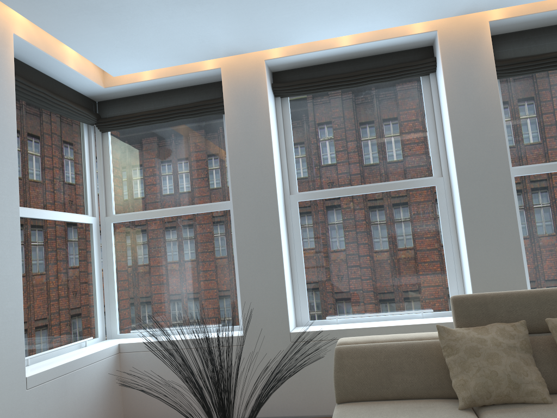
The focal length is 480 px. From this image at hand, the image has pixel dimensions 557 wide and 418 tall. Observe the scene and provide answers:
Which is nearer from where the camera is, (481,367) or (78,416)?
(481,367)

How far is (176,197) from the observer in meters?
4.64

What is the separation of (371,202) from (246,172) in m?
1.13

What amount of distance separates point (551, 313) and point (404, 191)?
5.28 ft

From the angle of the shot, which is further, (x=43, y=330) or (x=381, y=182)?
(x=381, y=182)

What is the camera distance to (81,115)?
4427 millimetres

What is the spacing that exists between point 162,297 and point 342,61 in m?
2.73

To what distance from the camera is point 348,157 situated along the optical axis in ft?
14.3

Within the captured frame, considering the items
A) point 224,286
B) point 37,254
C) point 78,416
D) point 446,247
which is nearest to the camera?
point 78,416

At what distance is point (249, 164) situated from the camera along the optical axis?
4.14 m

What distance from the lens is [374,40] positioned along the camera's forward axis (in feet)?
13.2

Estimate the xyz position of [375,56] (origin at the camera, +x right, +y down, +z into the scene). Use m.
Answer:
(0.86, -1.35, 4.29)

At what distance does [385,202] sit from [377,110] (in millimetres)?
842

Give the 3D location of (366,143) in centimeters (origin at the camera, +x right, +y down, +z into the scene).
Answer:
(79, -59, 433)

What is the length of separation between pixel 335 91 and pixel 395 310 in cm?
203

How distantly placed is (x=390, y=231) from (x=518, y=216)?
104 centimetres

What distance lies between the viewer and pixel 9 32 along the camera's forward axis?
331 cm

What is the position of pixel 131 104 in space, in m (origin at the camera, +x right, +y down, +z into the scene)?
(-1.44, -1.03, 4.72)

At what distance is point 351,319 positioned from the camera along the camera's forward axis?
13.7ft

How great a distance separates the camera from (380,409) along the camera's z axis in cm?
270

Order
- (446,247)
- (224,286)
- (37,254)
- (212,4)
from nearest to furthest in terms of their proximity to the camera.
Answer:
(212,4) < (37,254) < (446,247) < (224,286)

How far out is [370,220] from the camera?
13.9 ft

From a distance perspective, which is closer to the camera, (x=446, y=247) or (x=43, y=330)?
(x=43, y=330)
